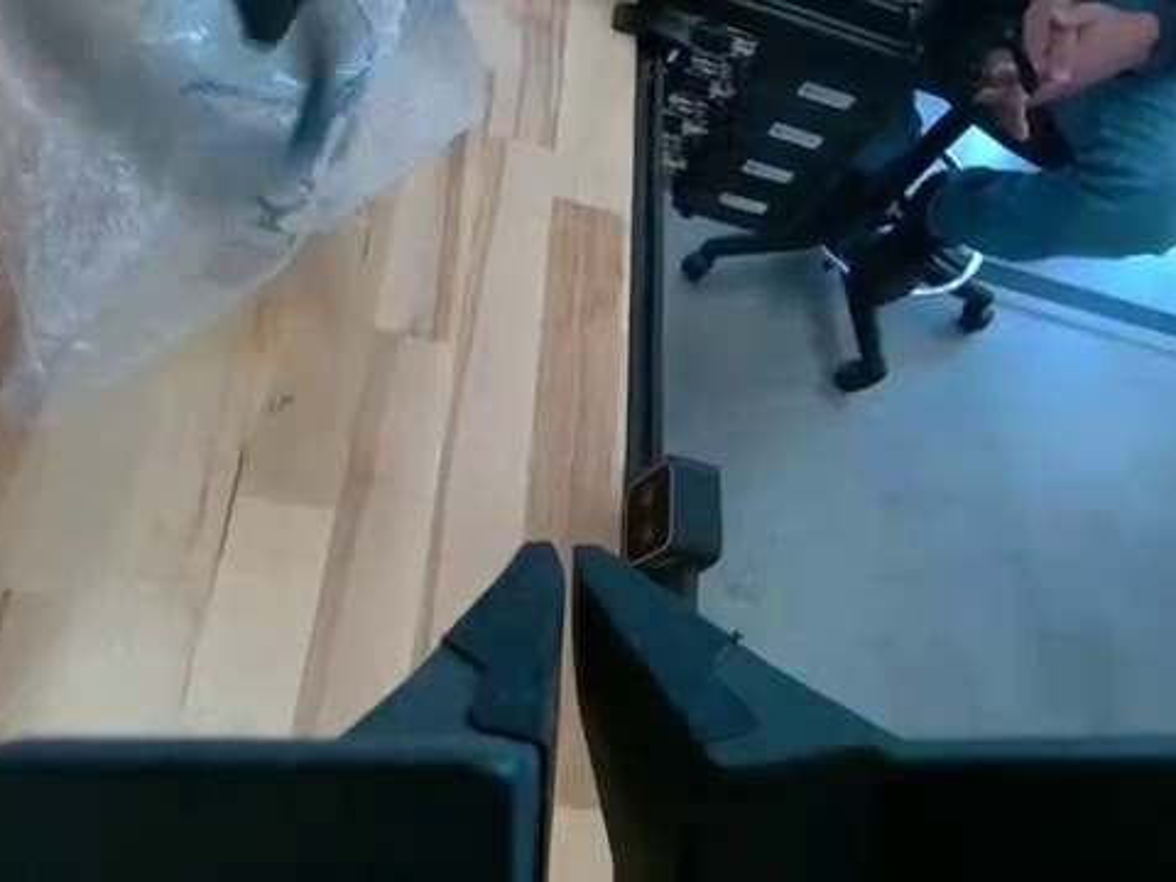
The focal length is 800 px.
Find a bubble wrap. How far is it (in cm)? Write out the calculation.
Position in the image: (126, 211)
Endpoints: (7, 200), (403, 176)
Size in pixels = √((403 - 7)² + (200 - 176)²) = 397 px
Actual size ≈ 20.2 cm
Depth = focal length × actual size / size in pixels = 800 × 20.2 / 397 = 40.7 cm
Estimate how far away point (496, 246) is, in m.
0.453
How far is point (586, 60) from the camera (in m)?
0.540
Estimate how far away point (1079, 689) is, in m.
1.363
